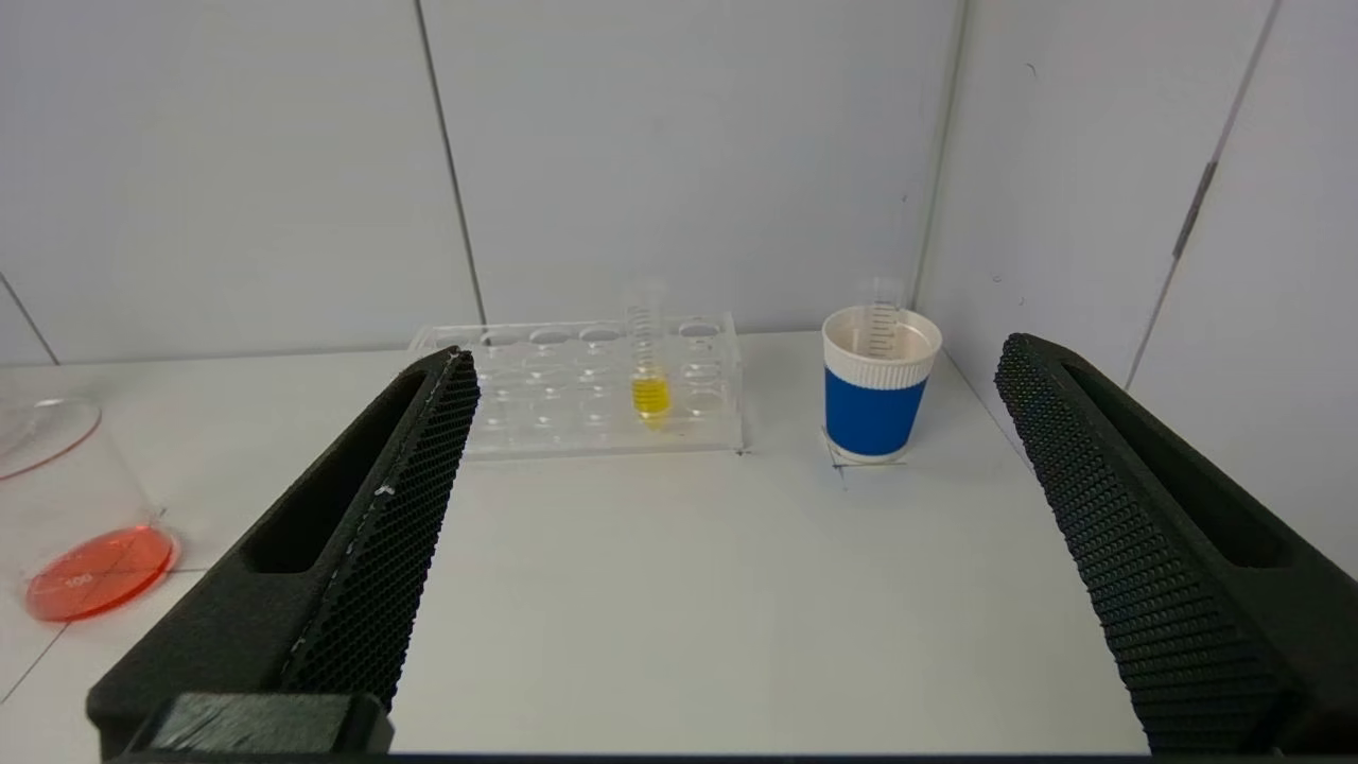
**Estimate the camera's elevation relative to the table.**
12.4 inches.

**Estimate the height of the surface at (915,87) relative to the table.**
8.2 inches.

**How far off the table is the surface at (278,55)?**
9.8 inches.

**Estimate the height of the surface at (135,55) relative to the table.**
9.9 inches.

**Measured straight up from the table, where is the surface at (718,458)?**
0.0 inches.

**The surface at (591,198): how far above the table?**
5.1 inches.

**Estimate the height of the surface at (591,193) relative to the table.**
5.3 inches.

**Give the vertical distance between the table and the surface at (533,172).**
6.1 inches.

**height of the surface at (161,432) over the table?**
0.0 inches.

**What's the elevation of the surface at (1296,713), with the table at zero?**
10.0 inches.

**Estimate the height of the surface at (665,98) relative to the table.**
8.2 inches.

